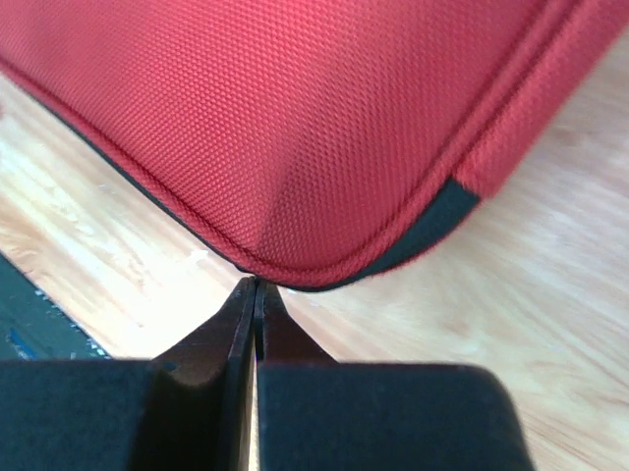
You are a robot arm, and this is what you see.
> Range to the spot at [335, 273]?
About 11.6 centimeters
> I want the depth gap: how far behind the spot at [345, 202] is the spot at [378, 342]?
About 10.4 centimeters
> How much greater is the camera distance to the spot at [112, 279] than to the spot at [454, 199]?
About 18.0 centimeters
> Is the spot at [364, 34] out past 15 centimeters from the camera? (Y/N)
N
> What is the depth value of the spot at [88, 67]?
About 13.0 centimeters
